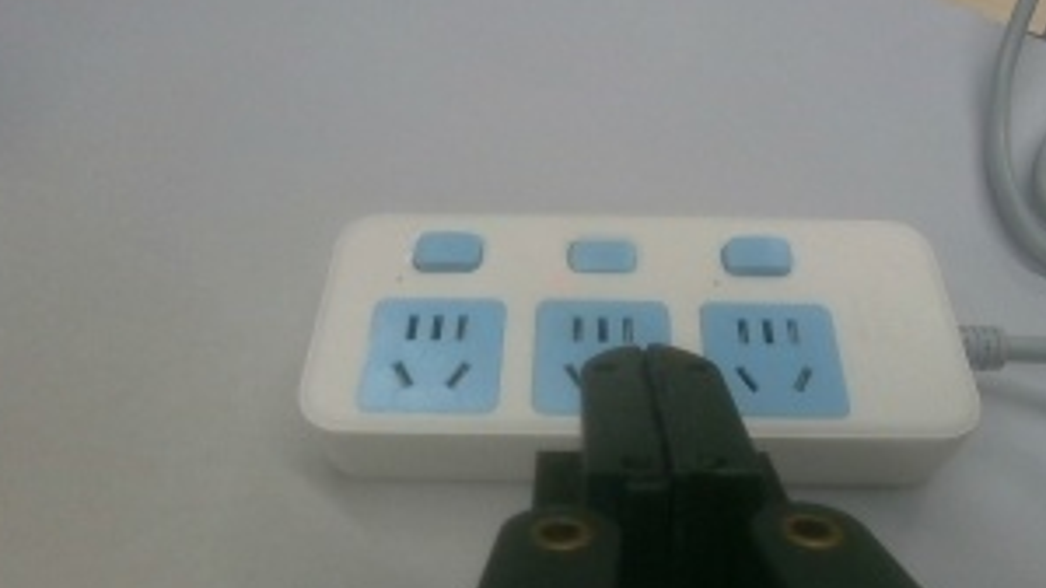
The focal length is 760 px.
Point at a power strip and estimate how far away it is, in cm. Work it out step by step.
Pixel: (470, 309)
Edges: (313, 344), (964, 354)
Size in the image = sqrt((964 - 313)^2 + (354 - 344)^2) = 651 px
True size: about 16.4 cm
Depth = focal length * true size / size in the image = 760 * 16.4 / 651 = 19.1 cm
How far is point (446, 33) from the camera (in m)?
0.312
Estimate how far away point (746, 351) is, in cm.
19.1
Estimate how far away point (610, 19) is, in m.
0.319
